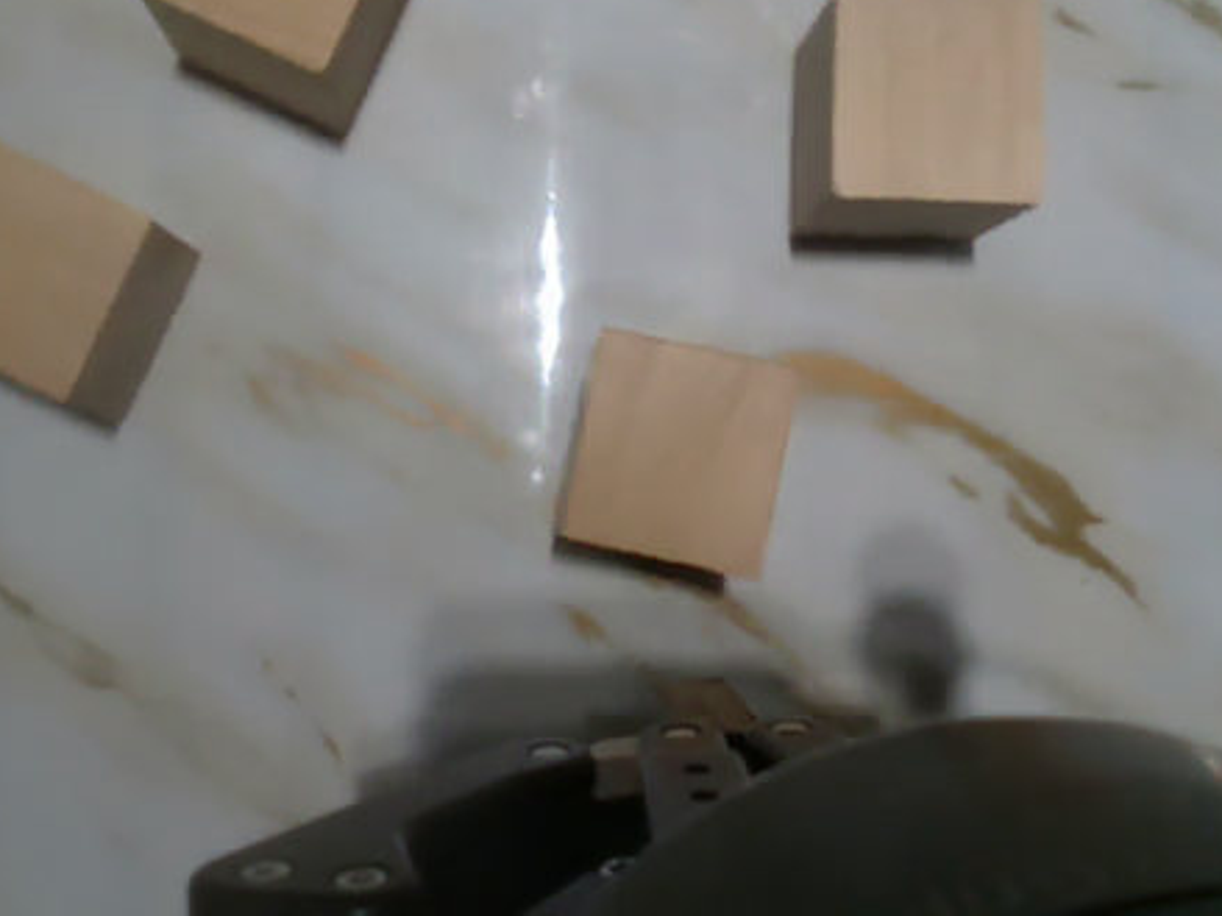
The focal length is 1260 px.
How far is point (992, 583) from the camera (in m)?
0.339
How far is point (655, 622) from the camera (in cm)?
34.0
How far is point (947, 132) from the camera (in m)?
0.298
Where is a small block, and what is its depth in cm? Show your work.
Position in the image: (675, 469)
Edges: (656, 557), (700, 350)
Size in pixels = sqrt((700 - 656)^2 + (557 - 350)^2) = 212 px
True size ≈ 5.0 cm
Depth = focal length * true size / size in pixels = 1260 * 5.0 / 212 = 29.7 cm
